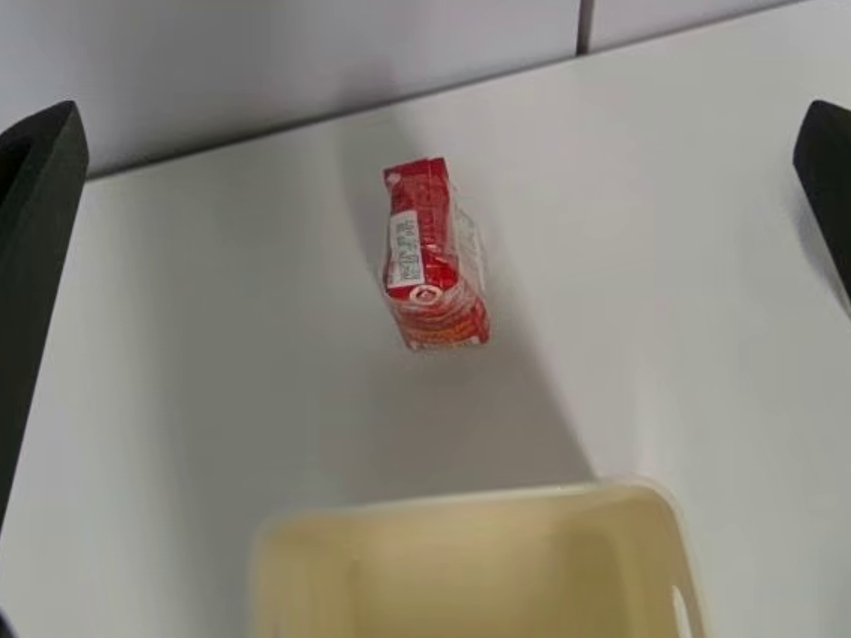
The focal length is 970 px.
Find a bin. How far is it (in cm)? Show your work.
Position in the image: (472, 587)
Endpoints: (250, 589), (694, 582)
Span in the image = sqrt((694 - 250)**2 + (589 - 582)**2) = 444 px
Physical span ~ 12.3 cm
Depth = focal length * physical span / span in the image = 970 * 12.3 / 444 = 26.9 cm
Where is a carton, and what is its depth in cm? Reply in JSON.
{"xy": [431, 255], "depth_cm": 33.5}
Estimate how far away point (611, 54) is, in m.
0.46
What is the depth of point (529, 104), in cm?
45.4
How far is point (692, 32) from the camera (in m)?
0.46
